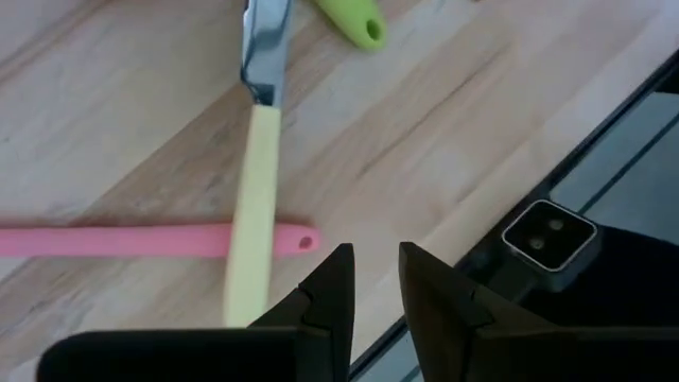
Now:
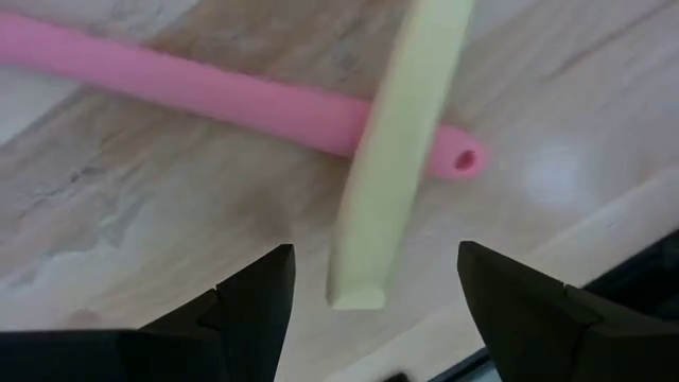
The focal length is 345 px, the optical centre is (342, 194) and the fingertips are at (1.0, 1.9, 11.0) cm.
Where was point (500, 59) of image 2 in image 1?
[316, 178]
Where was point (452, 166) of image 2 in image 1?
[297, 247]
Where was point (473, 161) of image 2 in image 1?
[311, 242]
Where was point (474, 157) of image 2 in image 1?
[311, 239]
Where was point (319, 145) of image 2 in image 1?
[204, 254]
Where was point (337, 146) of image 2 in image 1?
[216, 254]
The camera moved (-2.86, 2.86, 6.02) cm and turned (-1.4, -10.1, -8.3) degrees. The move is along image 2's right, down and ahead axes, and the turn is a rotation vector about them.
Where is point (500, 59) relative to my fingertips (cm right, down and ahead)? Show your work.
Same point in image 1: (316, 178)
Lens distortion: small
Corrected for the turn = (316, 178) rotated by (1.4, 10.1, 8.3) degrees = (380, 170)
Shift in x = 380 − 500 = -120 px
Pixels from centre = 380 − 342 = 38 px
Depth = (focal length × move right − pixels from centre × move ahead) / shift = (345 × (-2.86) − 38 × 6.02) / (-120) = (-986.7 − 228.76) / (-120) = -1215.46 / (-120) = 10.1 cm
Right of the camera = (x − centre x) × depth / focal length = (500 − 342) × 10.1 / 345 = 4.6 cm
Down from the camera = (y − centre y) × depth / focal length = (59 − 194) × 10.1 / 345 = -4.0 cm
Offset = (right, down, depth) − fingertips = (4.6, -4.0, 10.1) − (1.0, 1.9, 11.0) = (3.6, -5.9, -0.9) cm
Between the fingers? no
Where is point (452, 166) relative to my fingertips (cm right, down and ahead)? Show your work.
Same point in image 1: (297, 247)
Lens distortion: small
Corrected for the turn = (297, 247) rotated by (1.4, 10.1, 8.3) degrees = (351, 235)
Shift in x = 351 − 452 = -101 px
Pixels from centre = 351 − 342 = 9 px
Depth = (focal length × move right − pixels from centre × move ahead) / shift = (345 × (-2.86) − 9 × 6.02) / (-101) = (-986.7 − 54.18) / (-101) = -1040.88 / (-101) = 10.3 cm
Right of the camera = (x − centre x) × depth / focal length = (452 − 342) × 10.3 / 345 = 3.3 cm
Down from the camera = (y − centre y) × depth / focal length = (166 − 194) × 10.3 / 345 = -0.8 cm
Offset = (right, down, depth) − fingertips = (3.3, -0.8, 10.3) − (1.0, 1.9, 11.0) = (2.3, -2.7, -0.7) cm
Between the fingers? no
